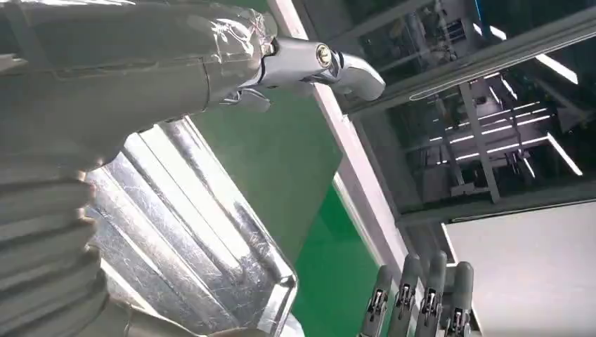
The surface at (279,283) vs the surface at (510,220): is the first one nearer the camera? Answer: Yes
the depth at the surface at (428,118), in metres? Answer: About 2.59 meters
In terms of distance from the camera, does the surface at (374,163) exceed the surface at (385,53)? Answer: Yes
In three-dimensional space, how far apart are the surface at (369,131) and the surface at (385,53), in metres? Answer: About 0.71 meters
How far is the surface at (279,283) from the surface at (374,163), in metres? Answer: About 2.68 meters
